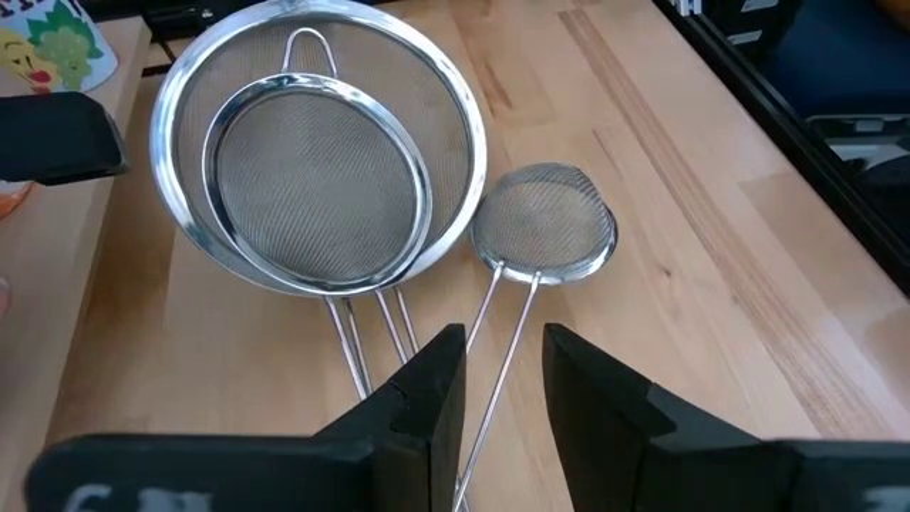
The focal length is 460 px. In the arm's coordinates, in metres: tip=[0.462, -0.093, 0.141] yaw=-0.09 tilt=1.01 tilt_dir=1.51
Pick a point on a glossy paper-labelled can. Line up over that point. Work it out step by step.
Glossy paper-labelled can: at (59, 56)
Where the gripper would land: (494, 479)
Error right in the picture ≈ -0.274 m
Error up in the picture ≈ 0.234 m
Picture right, in the arm's axes = (cos(yaw), sin(yaw)) = (cos(-0.09), sin(-0.09)) = (0.996, -0.090)
Picture up, in the arm's axes = (-sin(yaw), cos(yaw)) = (0.090, 0.996)
Move = error right × picture right + error up × picture up = -0.274 × (0.996, -0.090) + 0.234 × (0.090, 0.996) = (-0.252, 0.258) m
New position = tip + move = (0.462, -0.093) + (-0.252, 0.258) = (0.210, 0.165) m
Distance to move = √((-0.252)² + 0.258²) = 0.361 m
Lined up before moving (within 0.02 m)? 0.361 ≥ 0.02, so no
